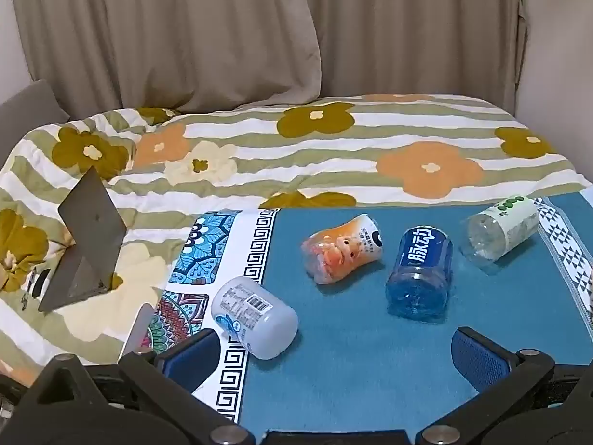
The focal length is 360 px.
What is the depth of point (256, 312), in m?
0.327
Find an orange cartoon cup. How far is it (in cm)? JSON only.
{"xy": [333, 252], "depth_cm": 39.1}
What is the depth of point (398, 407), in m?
0.310
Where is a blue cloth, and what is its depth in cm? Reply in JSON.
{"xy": [357, 368], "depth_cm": 34.4}
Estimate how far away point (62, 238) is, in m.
0.796
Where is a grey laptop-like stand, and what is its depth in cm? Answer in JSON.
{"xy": [81, 276], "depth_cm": 69.5}
